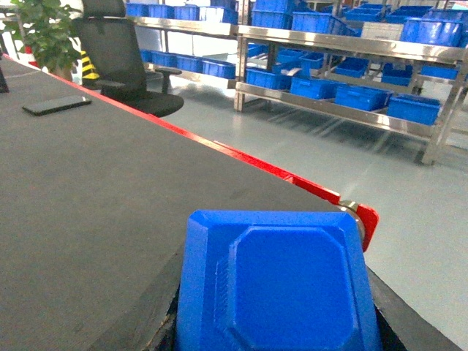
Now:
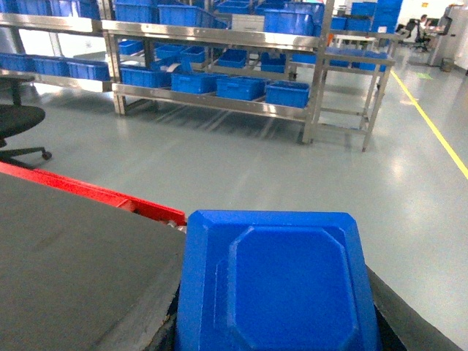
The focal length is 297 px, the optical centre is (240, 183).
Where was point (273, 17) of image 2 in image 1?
[414, 25]
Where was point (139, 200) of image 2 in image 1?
[301, 178]
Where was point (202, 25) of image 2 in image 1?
[332, 33]
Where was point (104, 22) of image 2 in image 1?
[240, 27]
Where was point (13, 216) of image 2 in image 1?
[209, 171]
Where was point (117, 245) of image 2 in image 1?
[291, 208]
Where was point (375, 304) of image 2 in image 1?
on the gripper
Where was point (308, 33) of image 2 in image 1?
[454, 43]
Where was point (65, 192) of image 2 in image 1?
[242, 161]
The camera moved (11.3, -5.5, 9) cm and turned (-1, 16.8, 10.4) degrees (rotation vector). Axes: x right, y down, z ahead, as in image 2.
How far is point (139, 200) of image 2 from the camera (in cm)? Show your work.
In image 1: (301, 178)
Lens distortion: small
With the camera's turn undone = (301, 178) rotated by (1, -16.8, -10.4) degrees = (211, 170)
Disparity in x = 211 - 139 = 72 px
Pixels from centre = 211 - 240 = -29 px
Depth = (focal length * move right - pixels from centre * move ahead) / disparity = (297 * 11.3 - (-29) * 9) / 72 = (3356.1 - (-261)) / 72 = 3617.1 / 72 = 50.2 cm
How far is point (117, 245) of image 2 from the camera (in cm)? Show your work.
In image 1: (291, 208)
Lens distortion: small
With the camera's turn undone = (291, 208) rotated by (1, -16.8, -10.4) degrees = (207, 201)
Disparity in x = 207 - 117 = 90 px
Pixels from centre = 207 - 240 = -33 px
Depth = (focal length * move right - pixels from centre * move ahead) / disparity = (297 * 11.3 - (-33) * 9) / 90 = (3356.1 - (-297)) / 90 = 3653.1 / 90 = 40.6 cm
